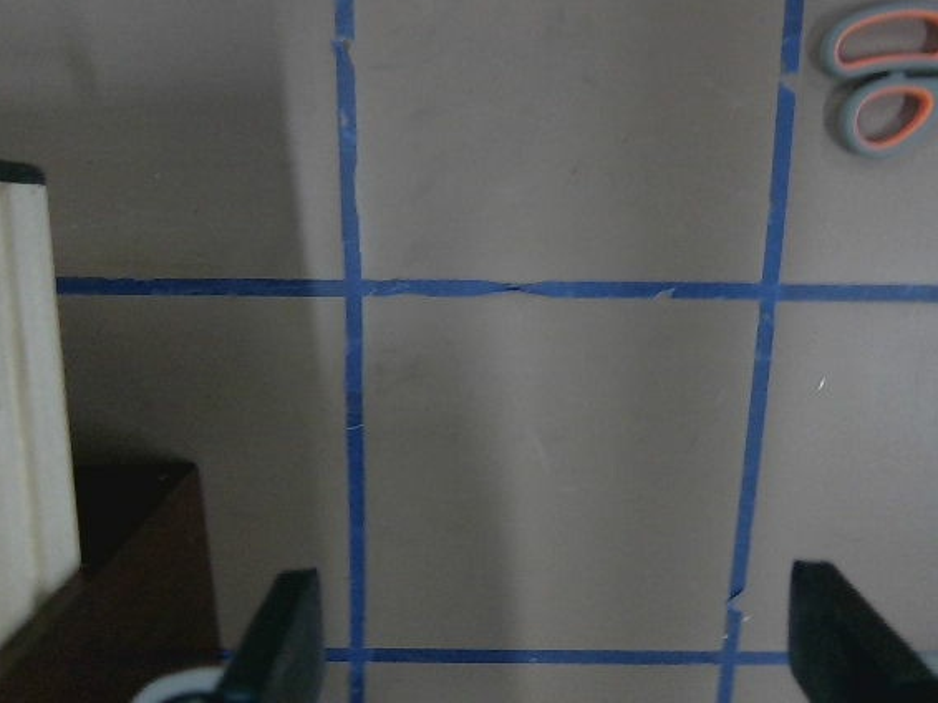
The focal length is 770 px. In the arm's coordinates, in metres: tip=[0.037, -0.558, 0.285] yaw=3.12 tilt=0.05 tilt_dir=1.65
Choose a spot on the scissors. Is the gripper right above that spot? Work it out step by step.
Scissors: pixel (922, 82)
Spot straight below the gripper: (511, 327)
Error right in the picture ≈ 0.218 m
Error up in the picture ≈ 0.131 m
Picture right, in the arm's axes = (cos(yaw), sin(yaw)) = (cos(3.12), sin(3.12)) = (-1.000, 0.022)
Picture up, in the arm's axes = (-sin(yaw), cos(yaw)) = (-0.022, -1.000)
Move = error right × picture right + error up × picture up = 0.218 × (-1.000, 0.022) + 0.131 × (-0.022, -1.000) = (-0.221, -0.126) m
New position = tip + move = (0.037, -0.558) + (-0.221, -0.126) = (-0.184, -0.684) m
Length of the move = √((-0.221)² + (-0.126)²) = 0.254 m
Lined up (within 0.02 m)? 0.254 ≥ 0.02, so no
